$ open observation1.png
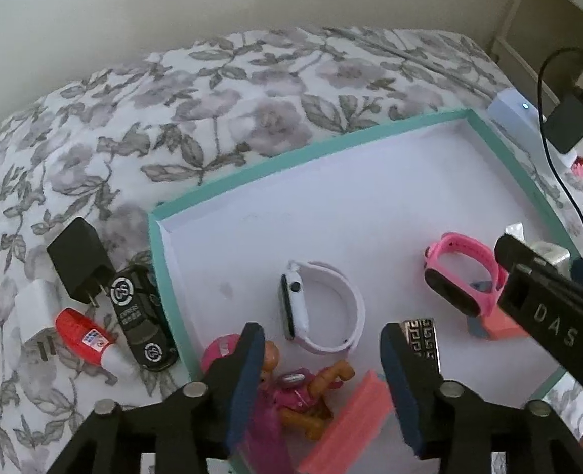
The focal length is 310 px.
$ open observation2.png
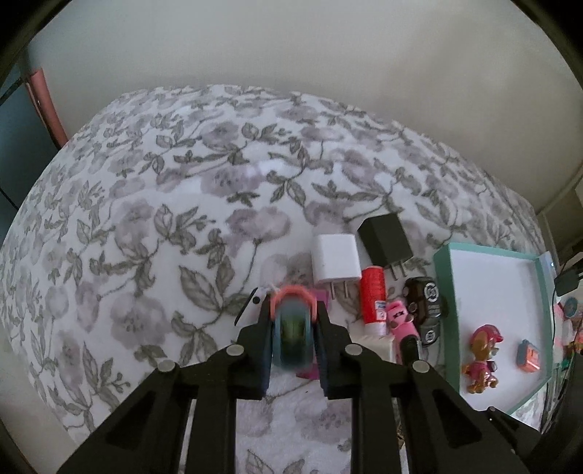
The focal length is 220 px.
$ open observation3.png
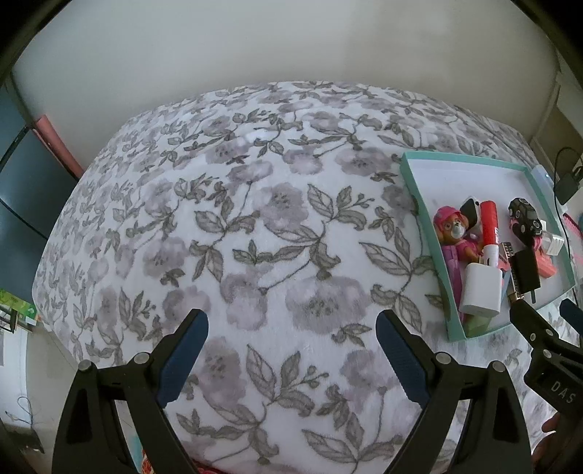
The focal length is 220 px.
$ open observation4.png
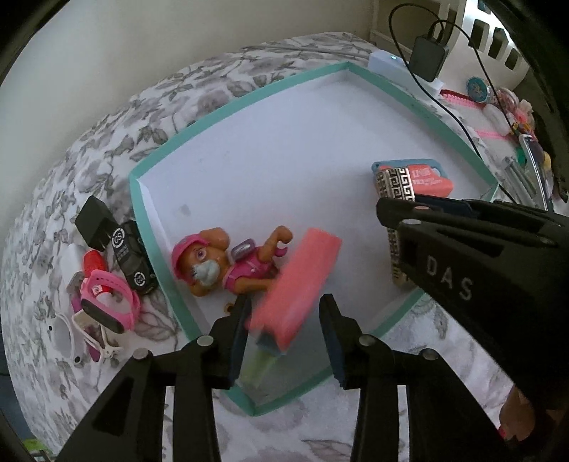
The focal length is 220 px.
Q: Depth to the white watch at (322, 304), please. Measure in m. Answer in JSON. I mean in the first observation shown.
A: {"answer_m": 0.192}
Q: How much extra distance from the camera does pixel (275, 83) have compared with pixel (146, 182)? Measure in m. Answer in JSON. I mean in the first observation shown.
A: {"answer_m": 0.053}
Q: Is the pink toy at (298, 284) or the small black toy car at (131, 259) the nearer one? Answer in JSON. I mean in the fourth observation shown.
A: {"answer": "pink toy"}
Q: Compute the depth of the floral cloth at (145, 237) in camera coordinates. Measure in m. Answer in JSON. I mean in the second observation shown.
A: {"answer_m": 0.212}
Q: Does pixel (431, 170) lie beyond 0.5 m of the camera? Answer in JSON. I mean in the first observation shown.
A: {"answer": false}
